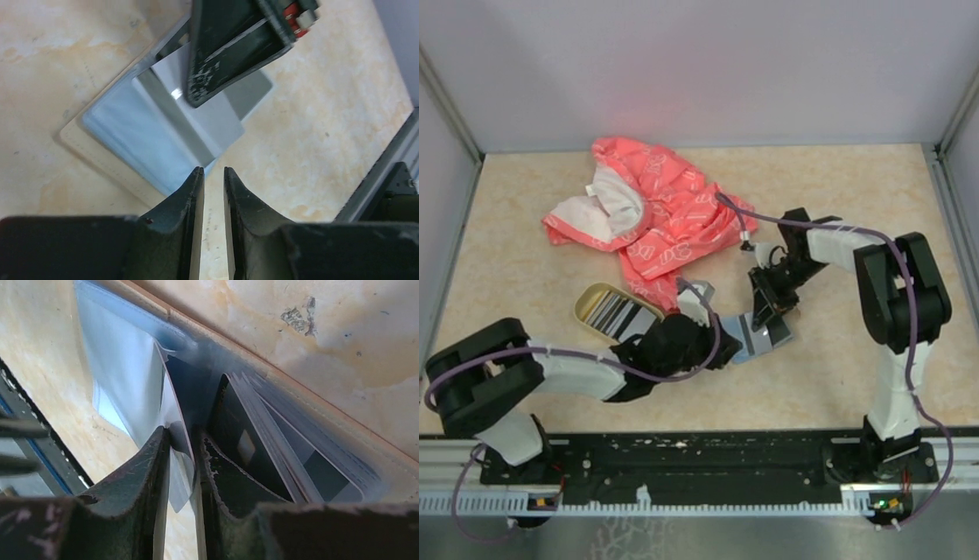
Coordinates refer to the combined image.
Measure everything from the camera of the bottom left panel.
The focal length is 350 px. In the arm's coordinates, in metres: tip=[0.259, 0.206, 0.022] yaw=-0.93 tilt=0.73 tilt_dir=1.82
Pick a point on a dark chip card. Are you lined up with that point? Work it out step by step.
Dark chip card: pixel (244, 443)
Where the gripper would land if lowered straight down: (199, 417)
Error right in the image ~ 0.034 m
Error up in the image ~ 0.020 m, ignoring height (the point only appears below the landing spot because of the viewpoint)
Image right, in the arm's axes = (cos(yaw), sin(yaw)) = (cos(-0.93), sin(-0.93)) = (0.598, -0.802)
Image up, in the arm's axes = (-sin(yaw), cos(yaw)) = (0.802, 0.598)
Move = error right * image right + error up * image up = 0.034 * (0.598, -0.802) + 0.020 * (0.802, 0.598) = (0.036, -0.015) m
Goal = tip + move = (0.259, 0.206) + (0.036, -0.015) = (0.295, 0.191) m
Distance to move = sqrt(0.036**2 + (-0.015)**2) = 0.039 m
Lined up (within 0.02 m)? 0.039 >= 0.02, so no
